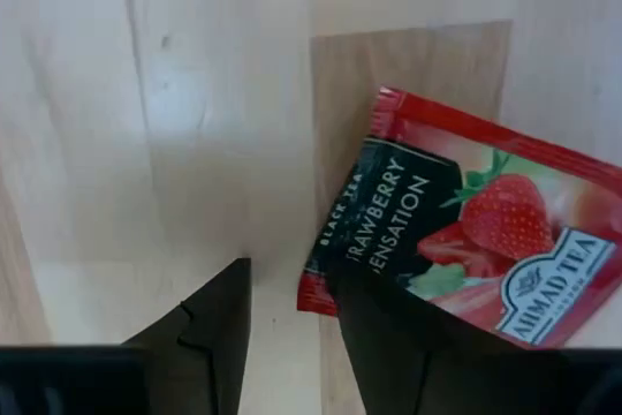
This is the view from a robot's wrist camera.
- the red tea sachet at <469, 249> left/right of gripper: right
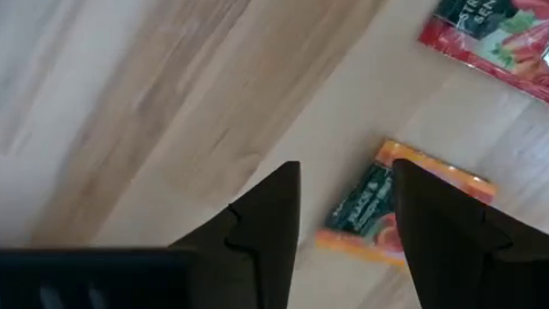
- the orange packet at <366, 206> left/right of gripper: right
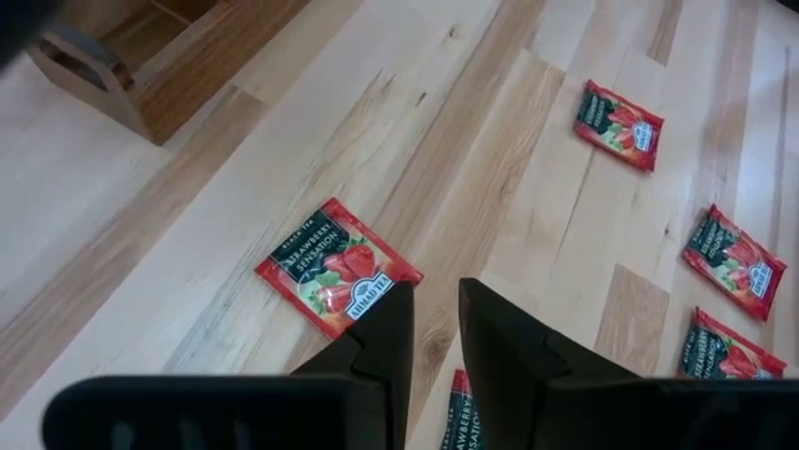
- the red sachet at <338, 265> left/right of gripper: left
